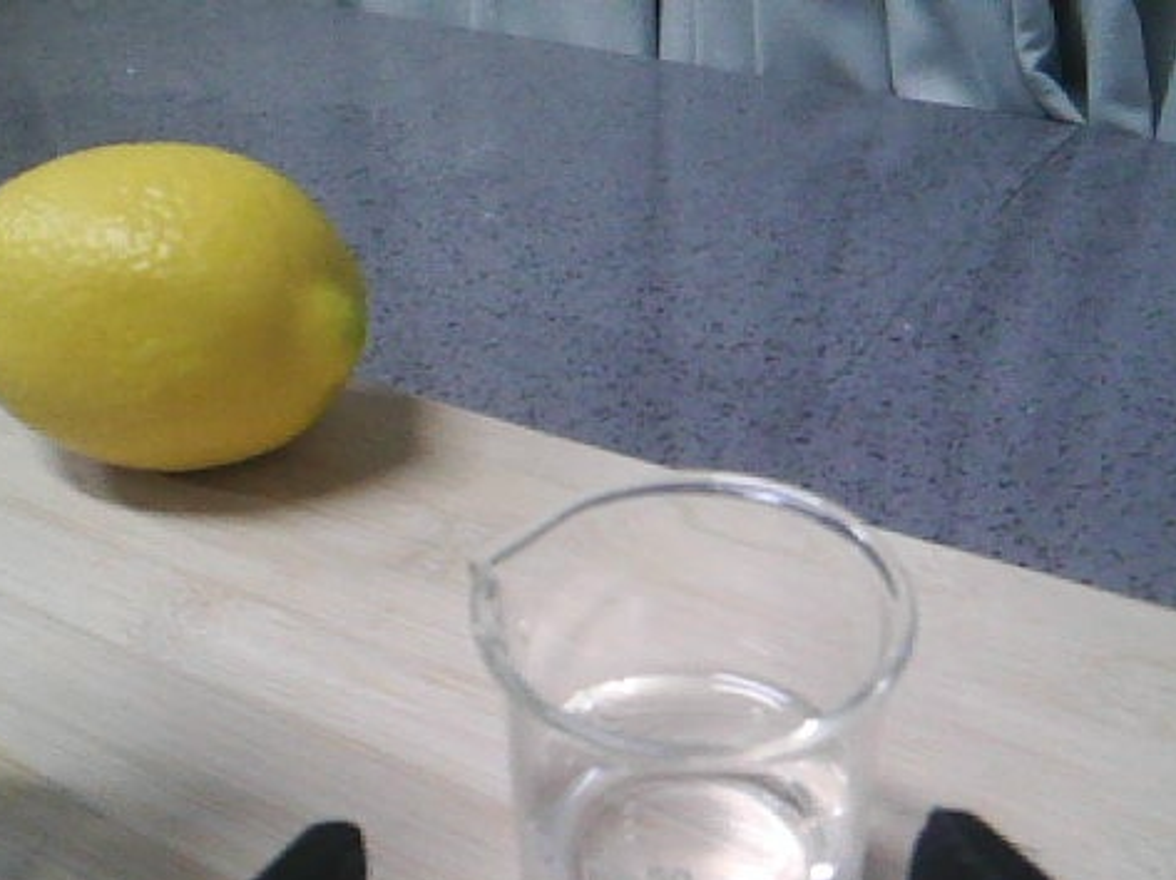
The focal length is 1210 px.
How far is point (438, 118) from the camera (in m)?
0.515
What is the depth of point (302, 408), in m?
0.247
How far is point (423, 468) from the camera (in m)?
0.266
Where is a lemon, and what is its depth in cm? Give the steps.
Pixel: (155, 299)
Edge pixels: (156, 142), (156, 468)
Apparent span = 468 - 142 = 326 px
Physical span: about 6.3 cm
Depth = focal length * physical span / apparent span = 1210 * 6.3 / 326 = 23.4 cm
